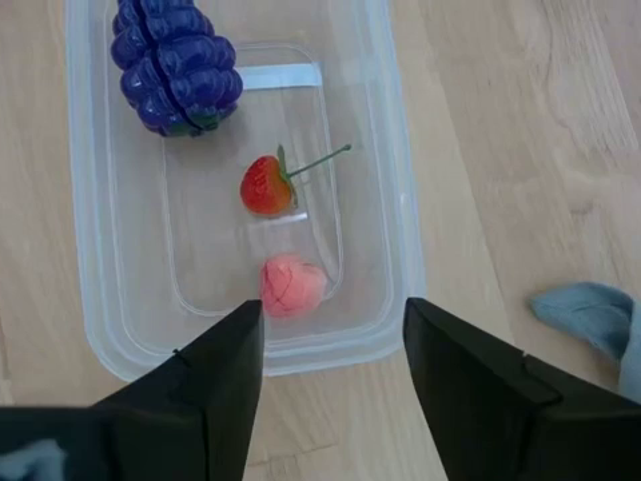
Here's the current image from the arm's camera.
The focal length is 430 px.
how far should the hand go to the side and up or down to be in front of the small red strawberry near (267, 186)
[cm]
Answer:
2.1cm left; 1.2cm up
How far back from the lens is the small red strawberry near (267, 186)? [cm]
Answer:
18.9cm
